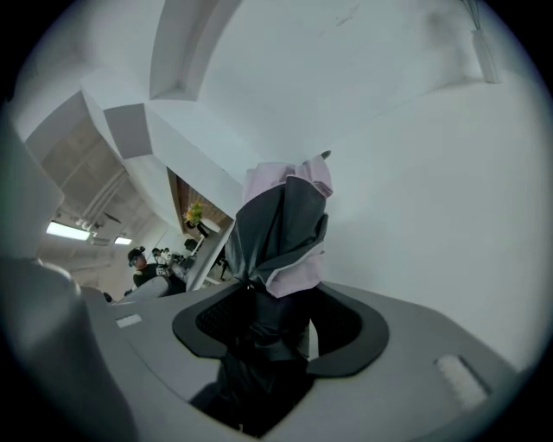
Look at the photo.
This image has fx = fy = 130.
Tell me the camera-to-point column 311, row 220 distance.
Roughly 9.6 centimeters.
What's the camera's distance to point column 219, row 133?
Roughly 48.6 centimeters.
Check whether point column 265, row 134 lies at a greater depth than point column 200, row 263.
No.
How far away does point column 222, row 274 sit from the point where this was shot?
Roughly 256.3 centimeters.
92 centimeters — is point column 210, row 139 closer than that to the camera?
Yes.
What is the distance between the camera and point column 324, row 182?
Roughly 9.9 centimeters.
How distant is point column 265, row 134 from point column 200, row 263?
Roughly 110.5 centimeters.
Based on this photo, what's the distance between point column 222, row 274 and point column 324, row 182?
Roughly 301.0 centimeters.
